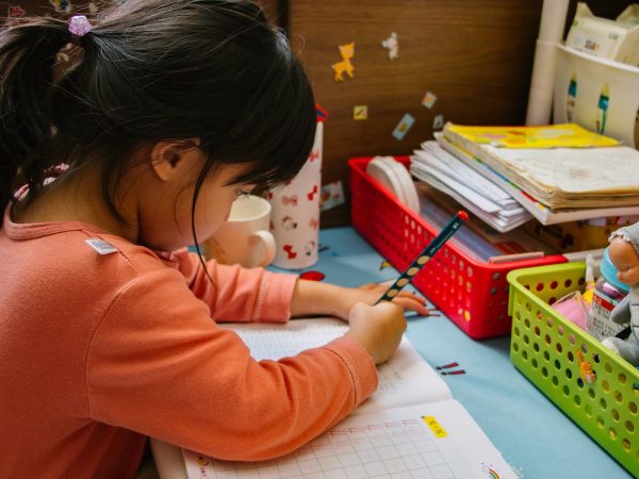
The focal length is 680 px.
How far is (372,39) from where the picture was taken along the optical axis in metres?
1.10

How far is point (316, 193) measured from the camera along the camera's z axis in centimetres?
103

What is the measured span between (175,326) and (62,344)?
88mm

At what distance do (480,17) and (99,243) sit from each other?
32.7 inches

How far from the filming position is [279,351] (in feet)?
2.50

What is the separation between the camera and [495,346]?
2.77 ft

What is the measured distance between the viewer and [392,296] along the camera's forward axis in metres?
0.81

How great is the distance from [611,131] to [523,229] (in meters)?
0.22

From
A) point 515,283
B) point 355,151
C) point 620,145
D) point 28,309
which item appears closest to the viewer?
point 28,309

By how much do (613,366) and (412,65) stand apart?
67 cm

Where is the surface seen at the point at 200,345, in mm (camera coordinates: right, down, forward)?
(-99, 88, 566)

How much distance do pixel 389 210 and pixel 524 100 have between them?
1.30 feet

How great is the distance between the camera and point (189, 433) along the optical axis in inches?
22.0

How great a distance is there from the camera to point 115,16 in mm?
602

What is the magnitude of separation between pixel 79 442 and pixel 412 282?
0.54 meters

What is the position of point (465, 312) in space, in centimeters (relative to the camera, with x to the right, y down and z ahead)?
(18, 9, 86)

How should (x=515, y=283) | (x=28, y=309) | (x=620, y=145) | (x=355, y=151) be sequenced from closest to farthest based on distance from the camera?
(x=28, y=309) → (x=515, y=283) → (x=620, y=145) → (x=355, y=151)

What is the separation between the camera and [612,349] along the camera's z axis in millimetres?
648

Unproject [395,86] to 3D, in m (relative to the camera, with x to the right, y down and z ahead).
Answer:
(0.13, -0.26, 1.14)

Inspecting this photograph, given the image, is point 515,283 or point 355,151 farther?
point 355,151

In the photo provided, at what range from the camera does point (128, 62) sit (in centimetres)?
55

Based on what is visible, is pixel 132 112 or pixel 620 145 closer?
pixel 132 112

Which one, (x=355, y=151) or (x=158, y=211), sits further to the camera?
(x=355, y=151)
